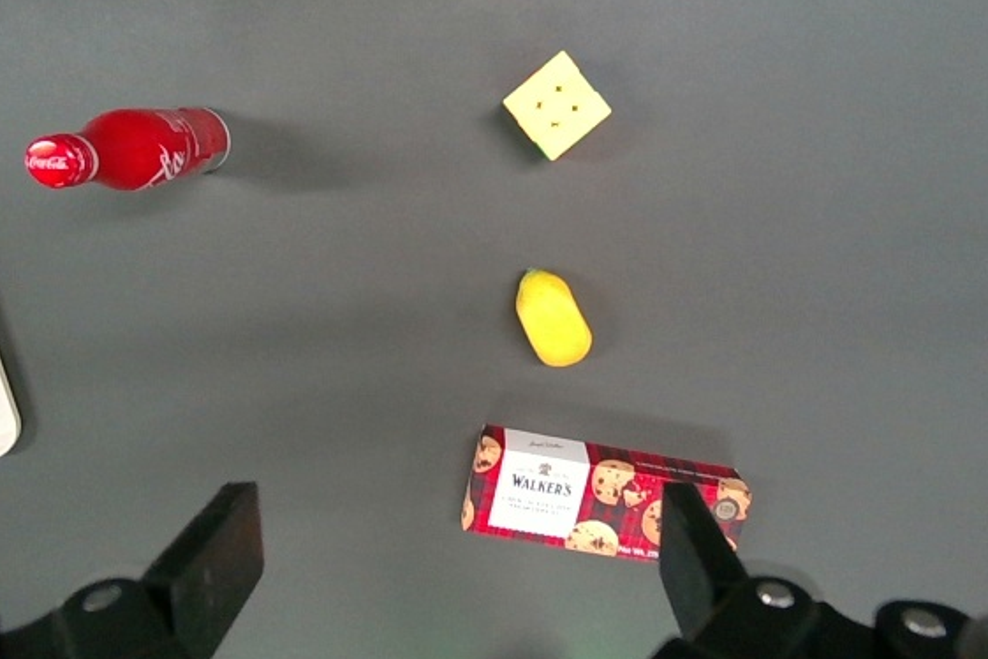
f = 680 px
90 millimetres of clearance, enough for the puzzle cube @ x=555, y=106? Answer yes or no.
Yes.

